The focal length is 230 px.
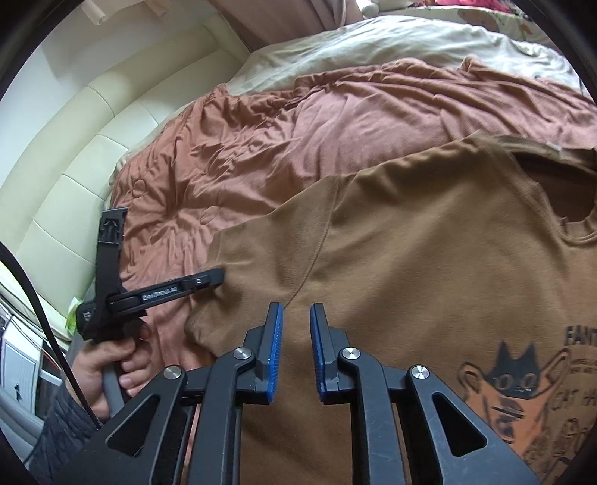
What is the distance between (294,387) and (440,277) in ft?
0.425

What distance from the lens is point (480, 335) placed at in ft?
0.344

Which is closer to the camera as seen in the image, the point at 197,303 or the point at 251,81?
the point at 197,303

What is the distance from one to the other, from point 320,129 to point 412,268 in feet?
0.844

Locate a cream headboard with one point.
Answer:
(75, 157)

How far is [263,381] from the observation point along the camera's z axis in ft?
0.229

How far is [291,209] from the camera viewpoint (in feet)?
0.830

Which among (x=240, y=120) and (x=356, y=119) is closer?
(x=356, y=119)

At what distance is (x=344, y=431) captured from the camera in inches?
4.36

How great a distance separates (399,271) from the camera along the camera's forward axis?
0.159 meters

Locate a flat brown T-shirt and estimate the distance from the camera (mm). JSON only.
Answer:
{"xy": [429, 243], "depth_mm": 157}

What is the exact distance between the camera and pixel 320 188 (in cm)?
24.7

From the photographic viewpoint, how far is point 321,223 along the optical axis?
0.722ft

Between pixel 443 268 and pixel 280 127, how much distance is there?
1.271 ft

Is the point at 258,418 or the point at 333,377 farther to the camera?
the point at 258,418

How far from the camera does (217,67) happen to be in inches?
36.06

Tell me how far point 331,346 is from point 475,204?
0.170m

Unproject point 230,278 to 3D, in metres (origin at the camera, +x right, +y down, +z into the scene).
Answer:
(-0.070, 0.029, 0.248)

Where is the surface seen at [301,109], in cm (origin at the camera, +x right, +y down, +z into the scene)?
(1.5, -28.9, 40.8)
